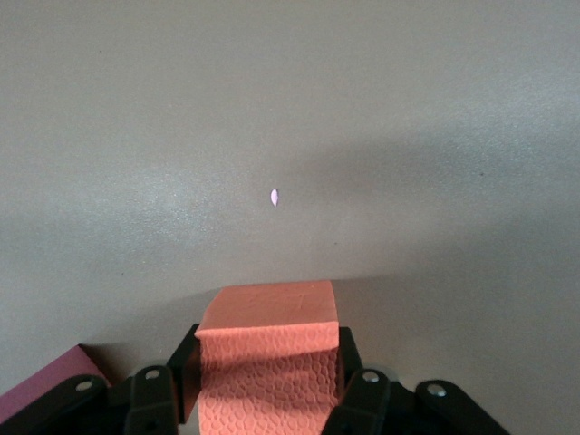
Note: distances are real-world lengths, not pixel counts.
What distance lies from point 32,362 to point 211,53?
20.8cm

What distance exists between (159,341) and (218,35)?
173 mm

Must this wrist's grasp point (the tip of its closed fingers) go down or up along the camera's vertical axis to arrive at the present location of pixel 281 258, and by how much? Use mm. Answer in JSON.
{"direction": "up", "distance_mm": 42}

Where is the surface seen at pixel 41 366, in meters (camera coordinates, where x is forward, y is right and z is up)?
(0.209, -0.151, -0.087)

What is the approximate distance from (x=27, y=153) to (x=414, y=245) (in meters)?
0.222

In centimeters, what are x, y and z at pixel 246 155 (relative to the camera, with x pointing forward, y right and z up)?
(19.0, -2.5, 3.6)

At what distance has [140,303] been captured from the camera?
0.661ft

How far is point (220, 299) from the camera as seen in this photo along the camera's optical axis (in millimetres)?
177

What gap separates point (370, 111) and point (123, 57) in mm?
136

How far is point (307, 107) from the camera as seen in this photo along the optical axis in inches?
7.30

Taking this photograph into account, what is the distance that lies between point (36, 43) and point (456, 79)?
22.6 cm

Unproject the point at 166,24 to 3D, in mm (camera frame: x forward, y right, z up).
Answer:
(185, -67, 105)

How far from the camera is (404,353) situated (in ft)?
0.643

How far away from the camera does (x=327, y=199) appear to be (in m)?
0.190

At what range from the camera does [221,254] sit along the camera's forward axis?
196mm

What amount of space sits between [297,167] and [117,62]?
113mm

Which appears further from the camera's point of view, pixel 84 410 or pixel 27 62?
pixel 27 62

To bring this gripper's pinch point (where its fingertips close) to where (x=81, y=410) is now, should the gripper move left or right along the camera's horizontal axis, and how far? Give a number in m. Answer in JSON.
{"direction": "left", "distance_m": 0.049}

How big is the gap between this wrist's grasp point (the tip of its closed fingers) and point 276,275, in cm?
4.5

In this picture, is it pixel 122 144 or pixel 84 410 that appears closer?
pixel 84 410

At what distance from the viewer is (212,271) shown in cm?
19.7

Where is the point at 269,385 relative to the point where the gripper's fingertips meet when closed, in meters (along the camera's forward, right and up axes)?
(-0.024, 0.001, -0.004)

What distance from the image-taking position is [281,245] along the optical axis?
19.4 centimetres

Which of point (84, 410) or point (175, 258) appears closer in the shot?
point (84, 410)

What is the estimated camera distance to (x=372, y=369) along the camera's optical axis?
117 millimetres
